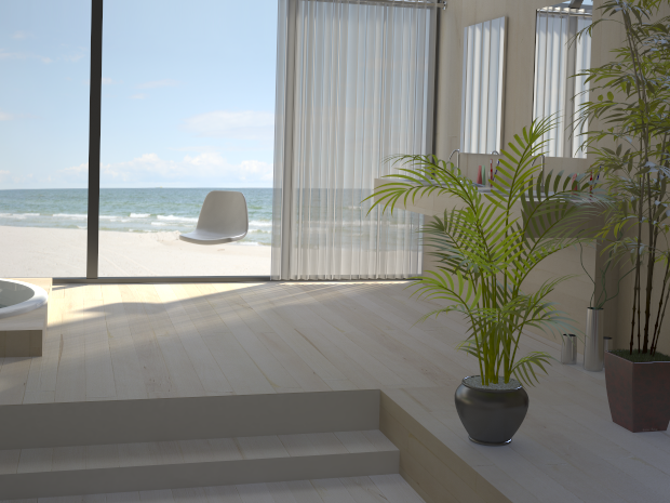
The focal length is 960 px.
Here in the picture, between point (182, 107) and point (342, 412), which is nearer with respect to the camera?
point (342, 412)

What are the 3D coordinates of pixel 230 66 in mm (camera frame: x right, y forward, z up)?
(-1844, 16726, 3264)

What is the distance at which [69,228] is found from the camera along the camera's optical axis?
54.2ft

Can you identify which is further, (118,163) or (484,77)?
(118,163)

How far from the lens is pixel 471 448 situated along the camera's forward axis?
3.33 meters

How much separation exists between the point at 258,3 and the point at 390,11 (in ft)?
33.7

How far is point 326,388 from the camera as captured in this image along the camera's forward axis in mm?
4058

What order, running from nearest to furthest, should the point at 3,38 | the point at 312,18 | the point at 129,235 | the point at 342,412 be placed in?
the point at 342,412 < the point at 312,18 < the point at 3,38 < the point at 129,235

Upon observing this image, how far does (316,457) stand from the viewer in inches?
147

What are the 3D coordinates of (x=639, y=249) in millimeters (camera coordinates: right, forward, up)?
(1107, 3482, 9)

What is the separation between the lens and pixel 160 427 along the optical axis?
3.85m

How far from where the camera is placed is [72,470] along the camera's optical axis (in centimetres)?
351

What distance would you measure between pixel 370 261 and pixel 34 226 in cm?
1069

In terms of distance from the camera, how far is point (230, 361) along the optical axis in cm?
449

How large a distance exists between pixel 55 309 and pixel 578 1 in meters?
3.45

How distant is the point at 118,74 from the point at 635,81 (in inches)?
553

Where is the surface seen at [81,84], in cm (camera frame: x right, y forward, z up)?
(-435, 1627, 285)

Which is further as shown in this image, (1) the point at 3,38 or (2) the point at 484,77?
(1) the point at 3,38

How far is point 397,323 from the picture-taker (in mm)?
5520

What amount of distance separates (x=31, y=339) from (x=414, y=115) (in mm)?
3484

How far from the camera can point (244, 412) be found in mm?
3930

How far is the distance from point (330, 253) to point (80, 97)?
1064 centimetres

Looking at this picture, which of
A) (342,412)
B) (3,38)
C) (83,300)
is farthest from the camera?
(3,38)
